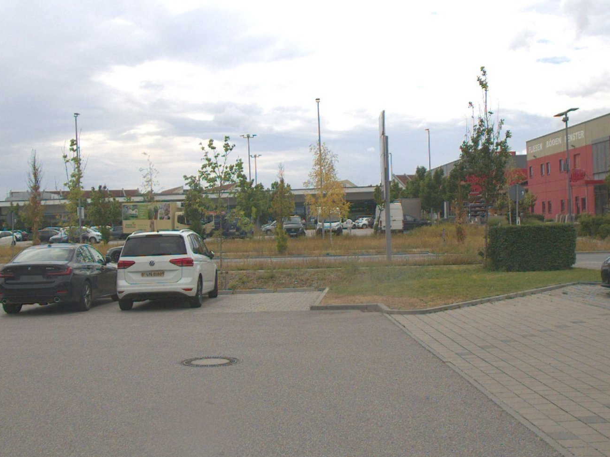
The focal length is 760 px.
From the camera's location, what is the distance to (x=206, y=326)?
40.9ft

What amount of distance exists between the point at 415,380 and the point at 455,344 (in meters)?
2.63

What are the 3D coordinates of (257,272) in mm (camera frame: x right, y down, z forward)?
(-1783, 1581, 28301)

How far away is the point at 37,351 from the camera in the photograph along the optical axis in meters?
10.1

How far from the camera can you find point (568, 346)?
964cm

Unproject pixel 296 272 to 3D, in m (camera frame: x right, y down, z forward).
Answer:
(-0.32, 1.57, 28.11)

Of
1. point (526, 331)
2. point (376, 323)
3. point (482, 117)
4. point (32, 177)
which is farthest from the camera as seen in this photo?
point (32, 177)

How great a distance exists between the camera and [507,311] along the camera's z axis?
43.7 ft

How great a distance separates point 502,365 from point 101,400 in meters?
4.31

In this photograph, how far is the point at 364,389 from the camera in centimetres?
728

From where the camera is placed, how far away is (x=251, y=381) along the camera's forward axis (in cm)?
777

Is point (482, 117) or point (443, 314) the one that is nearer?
point (443, 314)

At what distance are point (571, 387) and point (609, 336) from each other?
11.3 feet

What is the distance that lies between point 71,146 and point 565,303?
1754cm

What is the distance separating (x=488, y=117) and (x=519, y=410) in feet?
62.6

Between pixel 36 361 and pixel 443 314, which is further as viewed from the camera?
pixel 443 314

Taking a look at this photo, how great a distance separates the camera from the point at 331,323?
40.8ft

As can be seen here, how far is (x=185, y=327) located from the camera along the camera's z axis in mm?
12583

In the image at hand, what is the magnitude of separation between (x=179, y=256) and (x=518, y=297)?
705 centimetres

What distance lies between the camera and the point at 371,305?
14776mm

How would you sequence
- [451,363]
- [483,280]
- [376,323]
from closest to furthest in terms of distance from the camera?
1. [451,363]
2. [376,323]
3. [483,280]

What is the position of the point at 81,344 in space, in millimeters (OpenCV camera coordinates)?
(-3147, 1559, 10583)

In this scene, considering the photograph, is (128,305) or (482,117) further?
(482,117)
